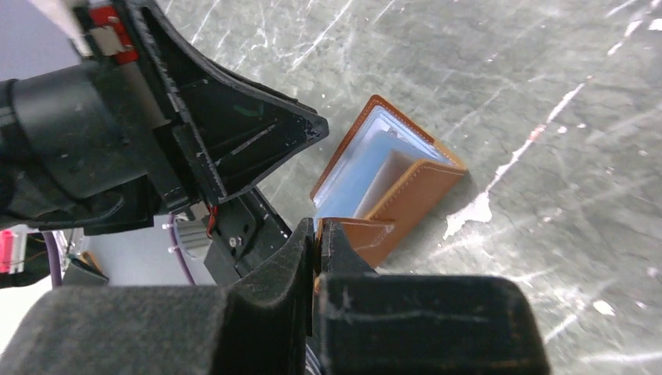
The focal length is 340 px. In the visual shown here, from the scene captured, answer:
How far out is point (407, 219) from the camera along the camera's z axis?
221mm

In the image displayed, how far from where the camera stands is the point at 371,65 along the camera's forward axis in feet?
0.844

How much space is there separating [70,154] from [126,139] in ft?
0.071

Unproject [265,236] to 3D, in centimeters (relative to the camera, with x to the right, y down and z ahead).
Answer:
(-7.1, 5.0, 33.7)

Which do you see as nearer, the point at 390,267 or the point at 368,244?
the point at 368,244

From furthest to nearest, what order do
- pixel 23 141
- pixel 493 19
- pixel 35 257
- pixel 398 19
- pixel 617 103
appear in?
pixel 35 257, pixel 398 19, pixel 493 19, pixel 617 103, pixel 23 141

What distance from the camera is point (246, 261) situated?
1.159 ft

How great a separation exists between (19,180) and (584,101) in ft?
0.875

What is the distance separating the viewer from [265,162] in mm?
199

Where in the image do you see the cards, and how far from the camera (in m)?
(355, 176), 0.243 m

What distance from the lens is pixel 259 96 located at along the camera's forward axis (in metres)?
0.177

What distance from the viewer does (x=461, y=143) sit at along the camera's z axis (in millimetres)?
219

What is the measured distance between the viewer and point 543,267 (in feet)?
0.633

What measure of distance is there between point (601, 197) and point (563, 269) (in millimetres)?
44

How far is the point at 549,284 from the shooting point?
19.1 cm

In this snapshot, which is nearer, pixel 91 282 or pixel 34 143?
pixel 34 143

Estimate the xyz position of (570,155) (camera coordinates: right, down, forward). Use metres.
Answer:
(0.127, -0.017, 0.183)

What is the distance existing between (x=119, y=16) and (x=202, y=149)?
6.2cm
